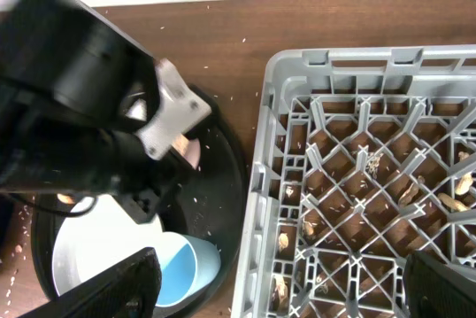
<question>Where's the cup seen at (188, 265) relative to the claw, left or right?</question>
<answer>left</answer>
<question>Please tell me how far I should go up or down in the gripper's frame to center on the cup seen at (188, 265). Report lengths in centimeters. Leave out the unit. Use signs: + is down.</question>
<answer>18.2</answer>
